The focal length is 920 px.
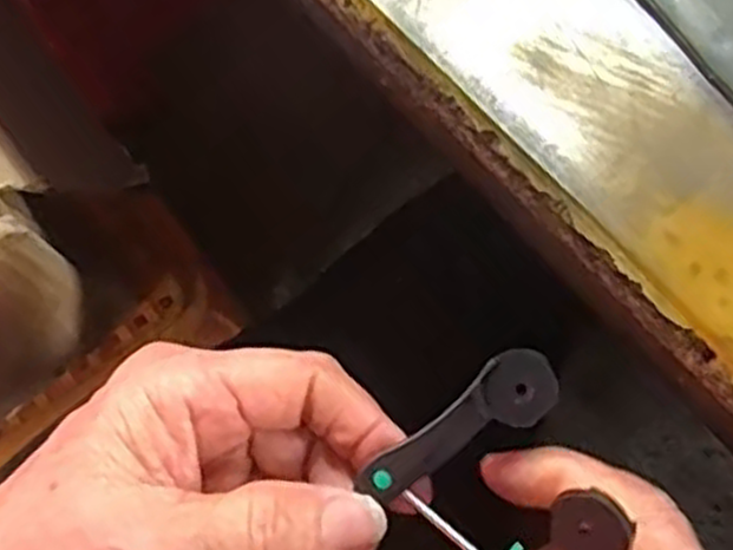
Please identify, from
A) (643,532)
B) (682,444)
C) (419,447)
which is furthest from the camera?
(682,444)

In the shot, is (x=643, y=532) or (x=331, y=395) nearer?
(x=643, y=532)

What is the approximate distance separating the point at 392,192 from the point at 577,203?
0.738 meters

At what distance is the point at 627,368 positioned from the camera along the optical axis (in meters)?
0.898

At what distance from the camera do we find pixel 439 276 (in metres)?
0.966

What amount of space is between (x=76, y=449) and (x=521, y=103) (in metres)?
0.138

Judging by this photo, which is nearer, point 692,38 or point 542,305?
point 692,38

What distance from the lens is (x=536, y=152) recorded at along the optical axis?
22.2 cm

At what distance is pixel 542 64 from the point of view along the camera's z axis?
230 millimetres

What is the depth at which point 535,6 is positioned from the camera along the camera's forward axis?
9.18 inches

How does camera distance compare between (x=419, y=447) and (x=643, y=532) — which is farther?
(x=419, y=447)

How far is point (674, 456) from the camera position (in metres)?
0.868

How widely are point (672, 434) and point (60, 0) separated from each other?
0.668 meters

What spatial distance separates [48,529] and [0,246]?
19.0 centimetres

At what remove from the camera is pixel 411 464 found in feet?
0.747

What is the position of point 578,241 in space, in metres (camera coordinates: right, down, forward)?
(0.054, -0.009, 0.234)

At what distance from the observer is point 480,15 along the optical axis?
232 mm

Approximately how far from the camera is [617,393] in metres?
0.900

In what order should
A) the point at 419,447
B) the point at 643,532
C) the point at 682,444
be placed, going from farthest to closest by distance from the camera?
1. the point at 682,444
2. the point at 419,447
3. the point at 643,532

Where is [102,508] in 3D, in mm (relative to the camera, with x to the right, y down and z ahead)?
(-62, 55, 216)

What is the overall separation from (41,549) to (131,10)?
0.670 metres

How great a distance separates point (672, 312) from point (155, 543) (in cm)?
13.4

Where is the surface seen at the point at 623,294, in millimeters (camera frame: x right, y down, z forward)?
(66, 5, 233)
